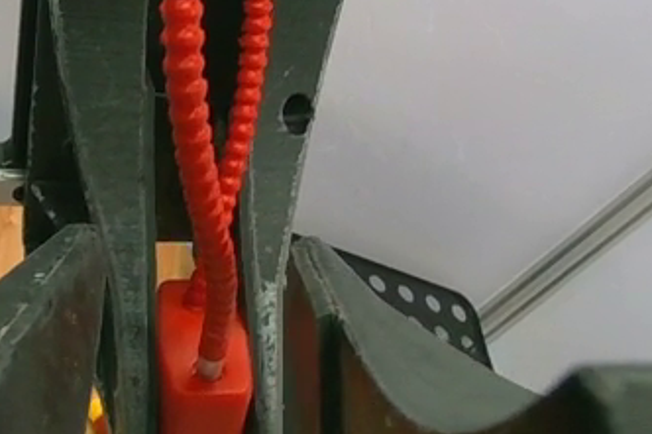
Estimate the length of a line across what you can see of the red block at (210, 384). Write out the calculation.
Actual size ≈ 1.8 cm
Edge pixels: (162, 384), (253, 385)
Apparent size = √((253 - 162)² + (385 - 384)²) = 91 px
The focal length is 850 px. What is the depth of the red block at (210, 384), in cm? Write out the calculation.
Distance from the camera = focal length × actual size / apparent size = 850 × 1.8 / 91 = 16.8 cm
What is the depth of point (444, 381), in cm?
7.9
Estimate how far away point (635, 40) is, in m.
0.844
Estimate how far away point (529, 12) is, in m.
0.821
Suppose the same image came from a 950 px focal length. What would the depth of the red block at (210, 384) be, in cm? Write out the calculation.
Distance from the camera = focal length × actual size / apparent size = 950 × 1.8 / 91 = 18.8 cm
